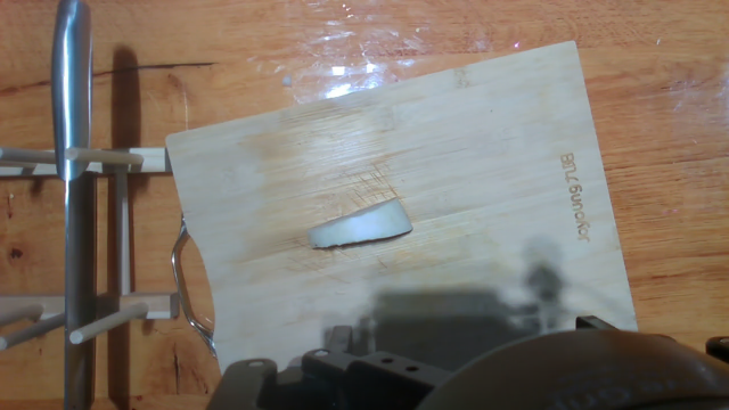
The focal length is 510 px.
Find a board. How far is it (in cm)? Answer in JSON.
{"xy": [467, 140], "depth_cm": 40.7}
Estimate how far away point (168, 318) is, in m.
0.41
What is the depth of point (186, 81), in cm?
42.5
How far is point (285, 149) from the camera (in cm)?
40.8
